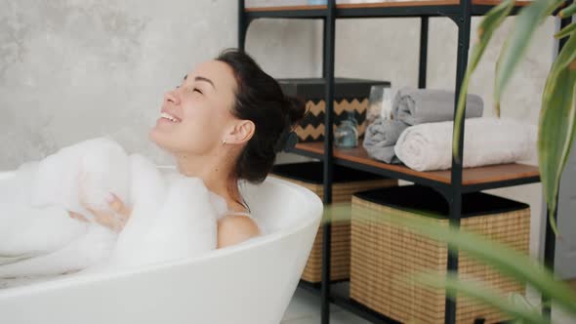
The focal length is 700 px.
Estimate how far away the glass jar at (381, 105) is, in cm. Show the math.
Opposite edges: (373, 85), (369, 123)
Physical size ≈ 13.1 cm
Apparent size = √((373 − 369)² + (123 − 85)²) = 38 px
Depth = focal length × physical size / apparent size = 700 × 13.1 / 38 = 241.3 cm
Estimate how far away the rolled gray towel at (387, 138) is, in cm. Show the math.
Opposite edges: (390, 119), (381, 161)
Physical size ≈ 13.6 cm
Apparent size = √((390 − 381)² + (161 − 119)²) = 43 px
Depth = focal length × physical size / apparent size = 700 × 13.6 / 43 = 221.4 cm
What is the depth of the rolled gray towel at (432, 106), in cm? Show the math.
Opposite edges: (392, 105), (483, 110)
Physical size ≈ 28.2 cm
Apparent size = √((483 − 392)² + (110 − 105)²) = 91 px
Depth = focal length × physical size / apparent size = 700 × 28.2 / 91 = 216.9 cm
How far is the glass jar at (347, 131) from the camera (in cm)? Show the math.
Opposite edges: (346, 111), (346, 148)
Physical size ≈ 13.1 cm
Apparent size = 148 − 111 = 37 px
Depth = focal length × physical size / apparent size = 700 × 13.1 / 37 = 247.8 cm
